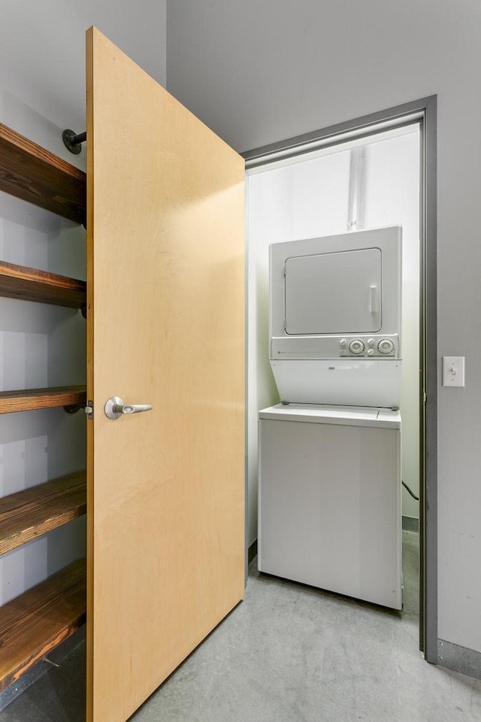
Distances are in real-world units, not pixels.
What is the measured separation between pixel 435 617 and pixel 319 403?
1.11 m

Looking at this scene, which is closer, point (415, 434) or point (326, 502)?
point (326, 502)

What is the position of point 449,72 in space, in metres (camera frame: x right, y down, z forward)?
(0.78, -1.07, 1.41)

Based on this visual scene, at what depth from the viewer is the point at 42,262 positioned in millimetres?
1316

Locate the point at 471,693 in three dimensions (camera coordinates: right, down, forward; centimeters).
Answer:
(82, 117, 133)

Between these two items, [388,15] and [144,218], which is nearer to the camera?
[144,218]

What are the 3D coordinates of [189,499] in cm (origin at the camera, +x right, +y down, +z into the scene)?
(-19, 53, 144)

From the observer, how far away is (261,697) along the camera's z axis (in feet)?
4.28

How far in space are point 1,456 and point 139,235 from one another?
82 cm

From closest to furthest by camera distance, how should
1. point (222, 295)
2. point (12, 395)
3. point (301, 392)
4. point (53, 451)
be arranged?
point (12, 395) → point (53, 451) → point (222, 295) → point (301, 392)

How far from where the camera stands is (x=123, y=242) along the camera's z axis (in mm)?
1141

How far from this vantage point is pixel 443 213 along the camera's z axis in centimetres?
142

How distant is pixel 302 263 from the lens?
2078 millimetres

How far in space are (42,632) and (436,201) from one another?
1.93 m

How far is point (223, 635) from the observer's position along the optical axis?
1590 mm

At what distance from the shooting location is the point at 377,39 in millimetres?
1504

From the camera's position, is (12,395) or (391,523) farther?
(391,523)

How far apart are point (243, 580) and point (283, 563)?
0.25 m

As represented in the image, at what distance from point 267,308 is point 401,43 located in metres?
1.47

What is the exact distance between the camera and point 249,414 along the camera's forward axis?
2191 millimetres

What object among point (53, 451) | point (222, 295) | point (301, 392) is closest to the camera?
point (53, 451)

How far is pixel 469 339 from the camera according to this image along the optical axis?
140cm

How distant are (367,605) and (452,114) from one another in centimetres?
213
